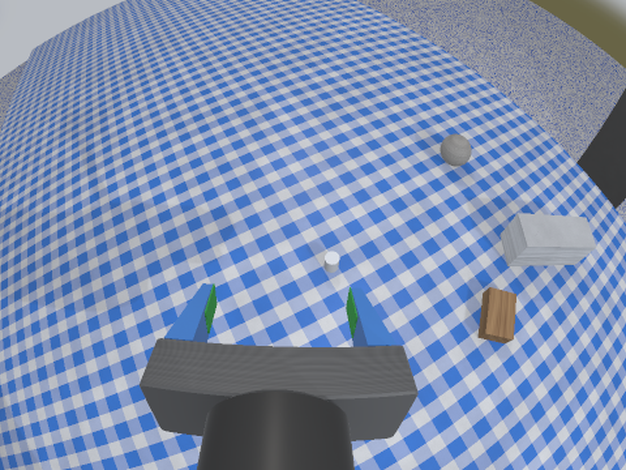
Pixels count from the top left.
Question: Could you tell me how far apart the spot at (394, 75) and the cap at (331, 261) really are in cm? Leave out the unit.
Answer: 35.7

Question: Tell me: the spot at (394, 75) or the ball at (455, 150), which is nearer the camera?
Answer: ball at (455, 150)

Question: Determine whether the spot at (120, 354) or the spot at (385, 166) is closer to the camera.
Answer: spot at (120, 354)

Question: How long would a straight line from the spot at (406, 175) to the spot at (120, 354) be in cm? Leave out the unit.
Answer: 37.0

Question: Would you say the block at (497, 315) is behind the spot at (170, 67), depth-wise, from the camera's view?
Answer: no

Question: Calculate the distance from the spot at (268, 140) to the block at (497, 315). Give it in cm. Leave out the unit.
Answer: 33.3

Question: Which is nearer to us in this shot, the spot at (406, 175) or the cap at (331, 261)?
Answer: cap at (331, 261)

